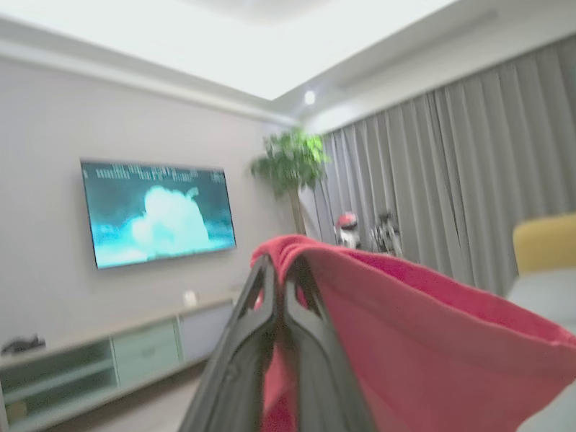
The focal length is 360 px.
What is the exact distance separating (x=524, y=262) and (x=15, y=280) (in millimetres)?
3215

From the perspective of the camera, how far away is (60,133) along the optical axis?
89.99 inches

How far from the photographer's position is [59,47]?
238.6cm

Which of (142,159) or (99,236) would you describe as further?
(142,159)

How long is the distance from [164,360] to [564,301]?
2.160 metres

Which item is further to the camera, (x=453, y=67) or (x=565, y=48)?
(x=453, y=67)

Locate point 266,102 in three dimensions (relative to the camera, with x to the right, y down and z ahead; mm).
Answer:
(-241, -1238, 3977)

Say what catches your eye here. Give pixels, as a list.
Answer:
- garment (414, 351)

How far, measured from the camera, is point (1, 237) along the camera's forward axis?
6.322 ft

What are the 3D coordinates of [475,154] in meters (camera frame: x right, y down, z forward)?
(1.742, -0.567, 3.383)

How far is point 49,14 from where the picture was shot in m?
2.237

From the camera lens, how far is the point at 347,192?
421.4cm

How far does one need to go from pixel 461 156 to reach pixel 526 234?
1205mm

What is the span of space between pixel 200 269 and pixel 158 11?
1939 millimetres

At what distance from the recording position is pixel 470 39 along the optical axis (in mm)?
3377

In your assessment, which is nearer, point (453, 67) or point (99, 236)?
point (99, 236)

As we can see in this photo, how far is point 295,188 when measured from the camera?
12.264 feet

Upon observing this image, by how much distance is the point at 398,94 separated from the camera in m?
3.794
